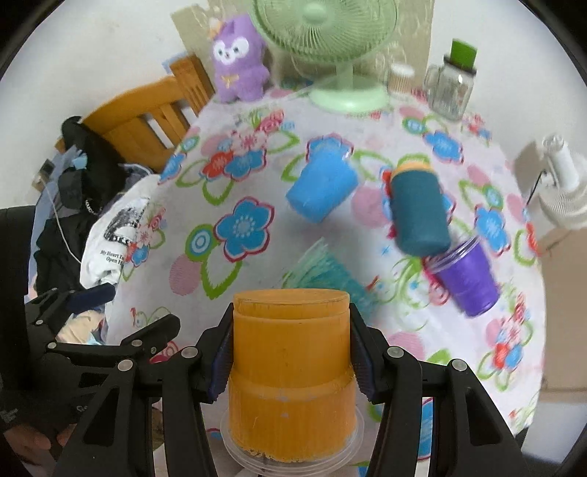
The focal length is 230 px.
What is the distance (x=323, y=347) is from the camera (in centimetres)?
8.1

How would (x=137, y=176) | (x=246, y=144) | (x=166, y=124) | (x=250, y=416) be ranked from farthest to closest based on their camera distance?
(x=137, y=176) > (x=166, y=124) > (x=246, y=144) > (x=250, y=416)

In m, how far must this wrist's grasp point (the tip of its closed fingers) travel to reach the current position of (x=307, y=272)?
0.065

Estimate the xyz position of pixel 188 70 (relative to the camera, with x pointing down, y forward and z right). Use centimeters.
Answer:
(-45.1, 38.3, -25.9)

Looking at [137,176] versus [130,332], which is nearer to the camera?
[130,332]

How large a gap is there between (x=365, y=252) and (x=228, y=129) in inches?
13.92

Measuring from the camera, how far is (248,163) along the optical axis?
1.132 ft

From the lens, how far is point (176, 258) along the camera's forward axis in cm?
29.8

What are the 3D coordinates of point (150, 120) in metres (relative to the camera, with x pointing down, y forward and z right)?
(-0.456, 0.574, -0.492)

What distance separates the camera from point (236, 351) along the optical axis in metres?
0.088

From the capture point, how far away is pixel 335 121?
0.358 m

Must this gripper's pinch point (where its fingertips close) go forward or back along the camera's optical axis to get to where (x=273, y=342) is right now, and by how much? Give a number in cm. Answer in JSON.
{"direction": "back", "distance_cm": 5.0}

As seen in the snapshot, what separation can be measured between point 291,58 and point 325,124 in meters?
0.242

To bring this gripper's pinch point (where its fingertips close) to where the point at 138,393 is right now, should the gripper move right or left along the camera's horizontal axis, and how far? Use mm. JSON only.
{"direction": "left", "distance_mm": 57}

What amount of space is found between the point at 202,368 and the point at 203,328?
204mm

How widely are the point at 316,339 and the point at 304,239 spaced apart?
8.00 inches

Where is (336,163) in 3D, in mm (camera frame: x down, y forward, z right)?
(-98, 236, 51)

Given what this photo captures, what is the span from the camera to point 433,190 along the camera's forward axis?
217mm

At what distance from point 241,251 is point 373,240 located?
166 mm

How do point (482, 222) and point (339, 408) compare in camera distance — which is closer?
point (339, 408)

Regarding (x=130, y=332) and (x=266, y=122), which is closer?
(x=130, y=332)

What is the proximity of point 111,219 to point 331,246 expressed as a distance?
60.7 cm

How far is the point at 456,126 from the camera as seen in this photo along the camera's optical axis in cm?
32.3

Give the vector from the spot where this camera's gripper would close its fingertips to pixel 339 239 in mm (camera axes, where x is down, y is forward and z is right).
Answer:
(-51, 142, 58)

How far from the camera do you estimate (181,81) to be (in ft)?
1.358

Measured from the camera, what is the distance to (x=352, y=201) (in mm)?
288

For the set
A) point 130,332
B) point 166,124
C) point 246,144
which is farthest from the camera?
point 166,124
